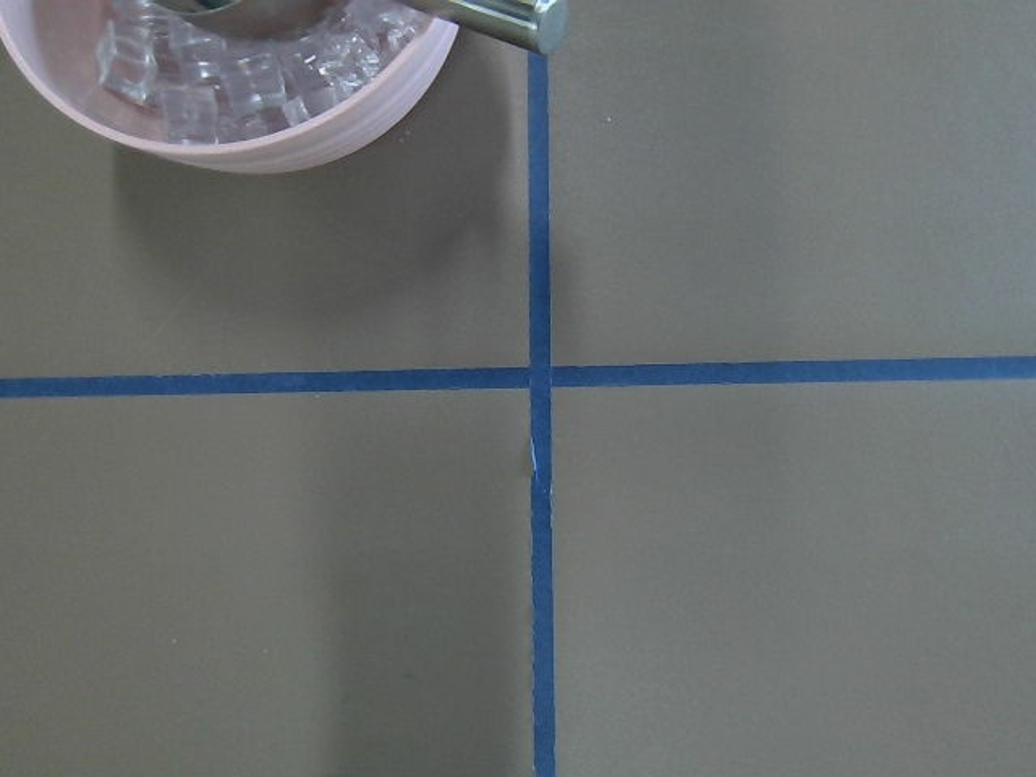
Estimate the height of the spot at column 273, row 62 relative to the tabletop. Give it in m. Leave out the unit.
0.053
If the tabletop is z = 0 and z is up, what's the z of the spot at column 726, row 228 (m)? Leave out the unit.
0.000
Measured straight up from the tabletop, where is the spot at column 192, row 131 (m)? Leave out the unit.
0.049
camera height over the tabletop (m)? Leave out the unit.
0.354
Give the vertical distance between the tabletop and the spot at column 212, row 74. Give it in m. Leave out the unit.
0.046
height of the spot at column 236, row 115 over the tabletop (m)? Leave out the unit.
0.049
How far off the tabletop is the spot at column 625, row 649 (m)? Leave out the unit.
0.000
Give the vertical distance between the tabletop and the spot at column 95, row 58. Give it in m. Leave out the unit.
0.054
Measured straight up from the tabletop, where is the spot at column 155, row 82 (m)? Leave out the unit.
0.046
